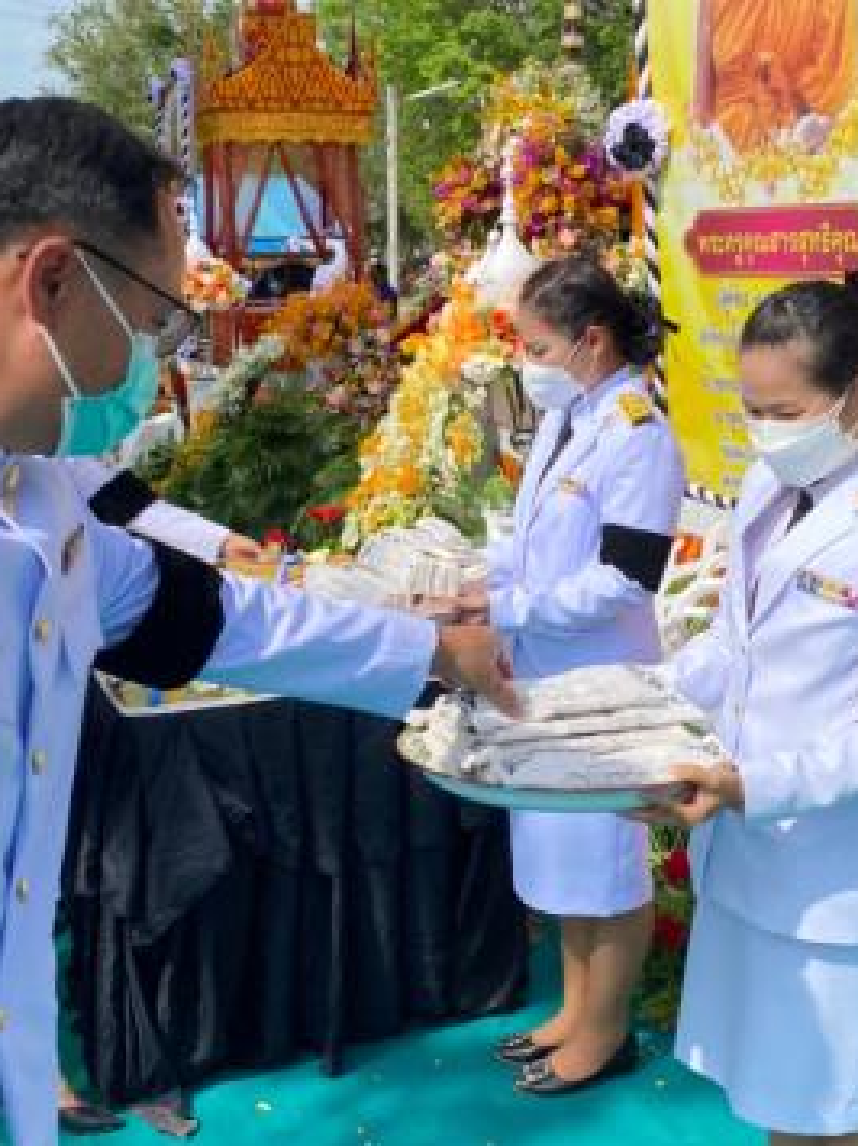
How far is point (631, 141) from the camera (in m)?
5.734
